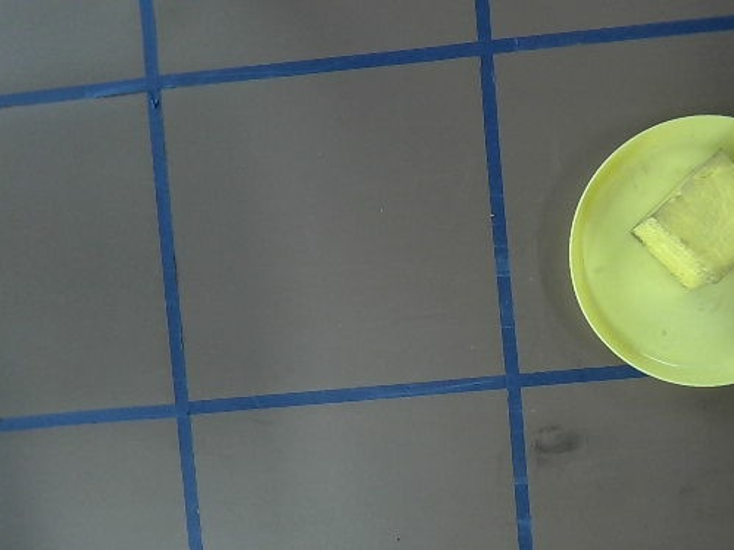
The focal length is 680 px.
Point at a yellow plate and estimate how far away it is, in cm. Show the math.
Location: (731, 330)
Edge pixels: (705, 115), (705, 386)
Span in the image = 386 - 115 = 271 px
Real span ≈ 18.5 cm
Distance from the camera = focal length × real span / span in the image = 680 × 18.5 / 271 = 46.4 cm
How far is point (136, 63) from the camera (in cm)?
49.0
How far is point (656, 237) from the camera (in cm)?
46.0
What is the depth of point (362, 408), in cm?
49.6
